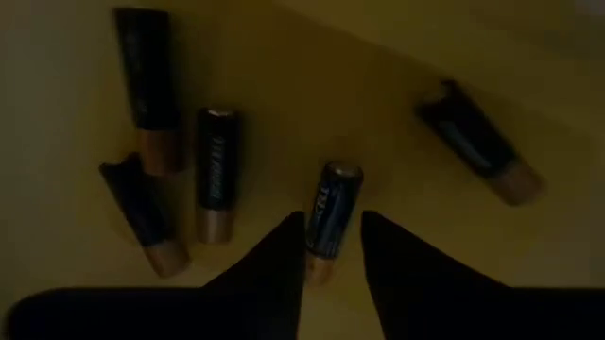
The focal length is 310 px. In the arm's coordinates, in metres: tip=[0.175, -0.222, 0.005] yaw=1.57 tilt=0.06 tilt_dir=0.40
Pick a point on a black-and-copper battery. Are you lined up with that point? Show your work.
Black-and-copper battery: at (329, 219)
Spot straight below the gripper: (332, 226)
Offset right in the image ≈ -0.001 m
Offset up in the image ≈ 0.003 m
Image right, in the arm's axes = (cos(yaw), sin(yaw)) = (cos(1.57), sin(1.57)) = (0.001, 1.000)
Image up, in the arm's axes = (-sin(yaw), cos(yaw)) = (-1.000, 0.001)
Move = offset right × image right + offset up × image up = -0.001 × (0.001, 1.000) + 0.003 × (-1.000, 0.001) = (-0.003, -0.001) m
Target = tip + move = (0.175, -0.222) + (-0.003, -0.001) = (0.172, -0.223) m
Distance to move = √((-0.003)² + (-0.001)²) = 0.003 m
Lined up (within 0.02 m)? 0.003 < 0.02, so yes
